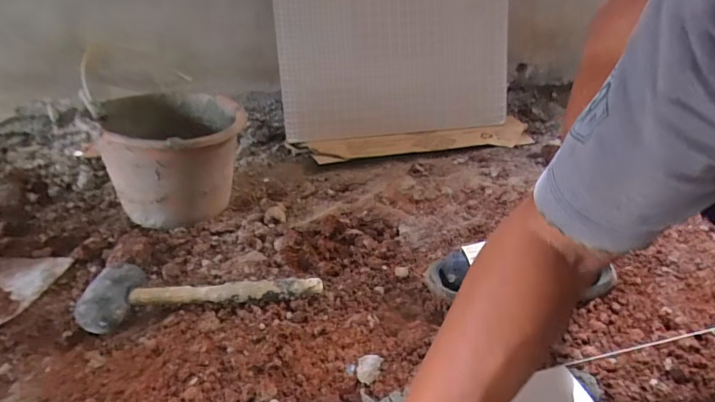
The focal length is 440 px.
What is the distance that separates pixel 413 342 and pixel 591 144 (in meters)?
0.350

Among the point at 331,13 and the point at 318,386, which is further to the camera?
the point at 331,13

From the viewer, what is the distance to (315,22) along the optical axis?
1092mm

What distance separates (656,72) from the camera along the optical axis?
0.228m

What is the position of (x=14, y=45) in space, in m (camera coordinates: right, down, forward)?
(-0.796, -0.361, 1.012)

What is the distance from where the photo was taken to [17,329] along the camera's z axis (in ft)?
1.870

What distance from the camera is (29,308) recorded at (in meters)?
0.607

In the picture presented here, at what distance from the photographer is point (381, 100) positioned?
1086mm

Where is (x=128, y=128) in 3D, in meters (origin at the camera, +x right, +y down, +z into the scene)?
(-0.440, -0.140, 0.840)

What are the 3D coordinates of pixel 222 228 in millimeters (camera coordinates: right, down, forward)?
(-242, 50, 784)

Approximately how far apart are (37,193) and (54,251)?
0.237m

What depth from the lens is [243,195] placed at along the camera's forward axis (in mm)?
905

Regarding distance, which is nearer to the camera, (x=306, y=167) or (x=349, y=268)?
(x=349, y=268)

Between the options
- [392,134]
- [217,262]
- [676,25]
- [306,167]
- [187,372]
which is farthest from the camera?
[392,134]

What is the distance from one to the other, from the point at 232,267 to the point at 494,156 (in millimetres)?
665

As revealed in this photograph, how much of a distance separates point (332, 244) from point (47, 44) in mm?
885

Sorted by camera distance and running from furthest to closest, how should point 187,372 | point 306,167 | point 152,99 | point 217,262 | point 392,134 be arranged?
point 392,134 → point 306,167 → point 152,99 → point 217,262 → point 187,372

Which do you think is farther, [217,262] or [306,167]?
[306,167]

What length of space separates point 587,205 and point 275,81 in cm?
111.7

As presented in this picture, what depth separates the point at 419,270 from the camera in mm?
694

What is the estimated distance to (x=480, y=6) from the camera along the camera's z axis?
1.160 meters

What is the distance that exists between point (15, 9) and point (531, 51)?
1.320 metres

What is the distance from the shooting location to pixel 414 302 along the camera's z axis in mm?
646
